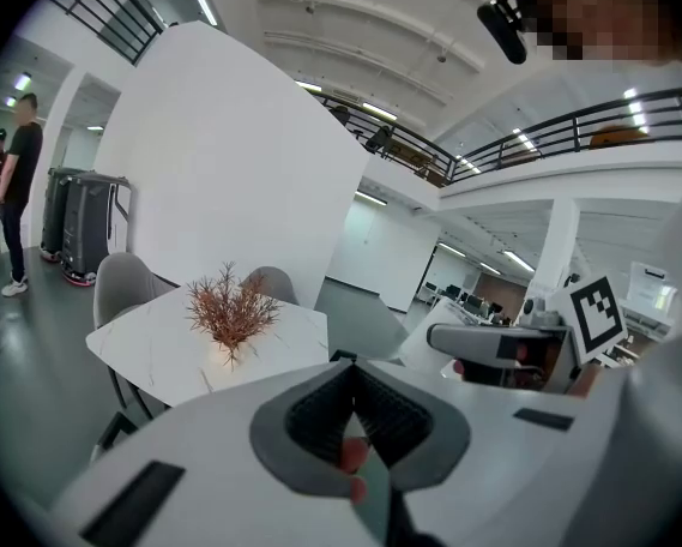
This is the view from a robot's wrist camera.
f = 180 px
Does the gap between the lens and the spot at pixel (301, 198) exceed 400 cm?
Nope.

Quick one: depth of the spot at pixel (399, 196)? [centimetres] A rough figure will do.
330 cm.

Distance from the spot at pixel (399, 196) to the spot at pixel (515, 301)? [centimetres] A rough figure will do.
501 cm.

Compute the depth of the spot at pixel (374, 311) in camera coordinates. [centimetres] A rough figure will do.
384 cm.

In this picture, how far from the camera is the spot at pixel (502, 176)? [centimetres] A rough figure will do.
163 cm.

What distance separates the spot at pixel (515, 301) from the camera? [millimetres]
4207 mm.

